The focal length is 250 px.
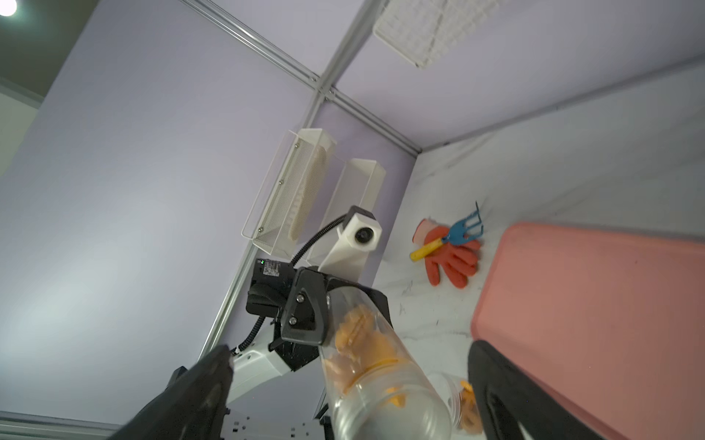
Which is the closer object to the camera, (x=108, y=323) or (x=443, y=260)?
(x=443, y=260)

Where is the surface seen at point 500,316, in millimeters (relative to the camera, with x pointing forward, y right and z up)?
(423, 261, -163)

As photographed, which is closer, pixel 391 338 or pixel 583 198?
pixel 391 338

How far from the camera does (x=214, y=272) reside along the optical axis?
69.4 cm

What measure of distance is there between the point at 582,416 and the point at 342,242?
0.349 meters

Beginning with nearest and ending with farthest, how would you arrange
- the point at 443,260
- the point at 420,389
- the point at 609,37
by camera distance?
the point at 420,389 → the point at 609,37 → the point at 443,260

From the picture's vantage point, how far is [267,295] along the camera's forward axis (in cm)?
31.9

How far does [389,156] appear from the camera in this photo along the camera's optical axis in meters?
0.872

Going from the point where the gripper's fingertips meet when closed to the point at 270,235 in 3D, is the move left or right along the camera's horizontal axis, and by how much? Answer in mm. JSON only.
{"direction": "left", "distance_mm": 224}

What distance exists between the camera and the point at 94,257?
60.0 cm

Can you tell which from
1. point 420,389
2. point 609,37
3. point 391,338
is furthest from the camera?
point 609,37

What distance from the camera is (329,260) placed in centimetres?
28.7

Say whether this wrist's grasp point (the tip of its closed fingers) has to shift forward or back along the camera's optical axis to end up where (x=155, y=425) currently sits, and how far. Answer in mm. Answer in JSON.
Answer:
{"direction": "back", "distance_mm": 35}

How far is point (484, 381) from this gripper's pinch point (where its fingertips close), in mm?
48

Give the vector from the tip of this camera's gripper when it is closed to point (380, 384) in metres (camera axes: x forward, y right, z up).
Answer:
(0.038, 0.017, -0.035)

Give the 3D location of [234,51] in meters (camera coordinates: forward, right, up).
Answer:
(0.689, -0.316, 0.426)

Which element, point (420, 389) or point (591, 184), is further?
point (591, 184)

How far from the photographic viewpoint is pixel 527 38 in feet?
1.330

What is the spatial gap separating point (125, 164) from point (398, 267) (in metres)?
0.761

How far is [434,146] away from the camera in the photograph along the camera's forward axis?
82.0 centimetres

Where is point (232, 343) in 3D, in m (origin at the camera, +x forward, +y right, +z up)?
(0.718, -0.335, -0.350)

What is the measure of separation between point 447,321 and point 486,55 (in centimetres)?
49.2

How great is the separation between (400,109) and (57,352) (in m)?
1.040

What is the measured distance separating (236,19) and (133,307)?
0.757m

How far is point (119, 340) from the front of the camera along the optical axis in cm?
62.4

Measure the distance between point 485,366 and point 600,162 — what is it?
0.470 m

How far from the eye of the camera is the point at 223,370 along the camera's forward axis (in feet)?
0.296
